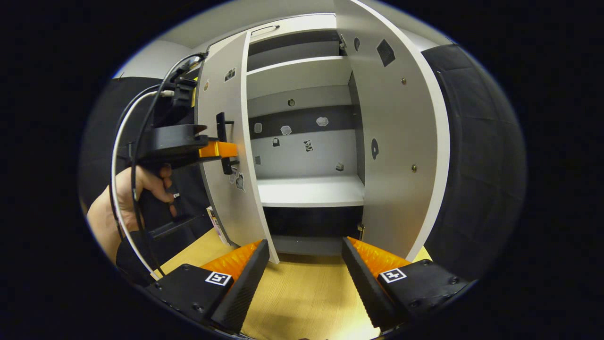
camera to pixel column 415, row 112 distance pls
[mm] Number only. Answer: 95
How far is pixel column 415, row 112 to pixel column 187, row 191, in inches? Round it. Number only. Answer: 46
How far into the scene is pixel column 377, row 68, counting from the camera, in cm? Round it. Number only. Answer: 14
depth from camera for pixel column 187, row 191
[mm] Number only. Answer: 812
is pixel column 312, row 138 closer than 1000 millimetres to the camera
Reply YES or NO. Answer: YES
